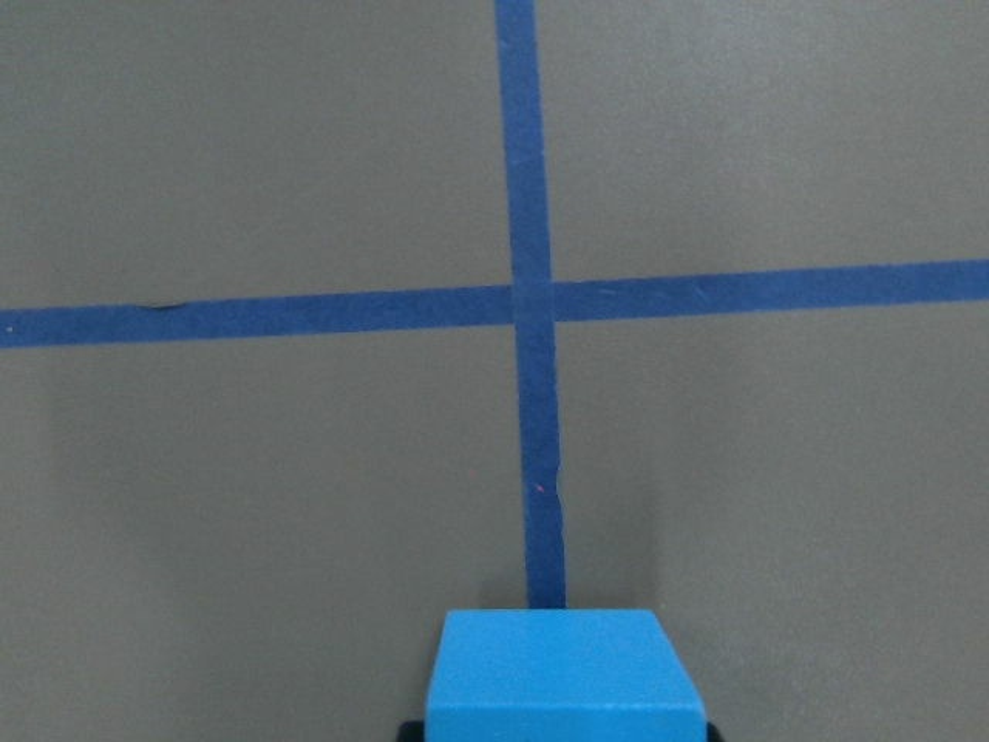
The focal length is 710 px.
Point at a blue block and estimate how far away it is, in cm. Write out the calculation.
Location: (519, 676)
Edges: (433, 675), (686, 675)
Size in the image = 686 - 433 = 253 px
Real size ≈ 4.9 cm
Depth = focal length × real size / size in the image = 710 × 4.9 / 253 = 13.8 cm
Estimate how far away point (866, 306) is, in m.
0.178
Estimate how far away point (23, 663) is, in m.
0.189
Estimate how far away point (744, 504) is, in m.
0.180
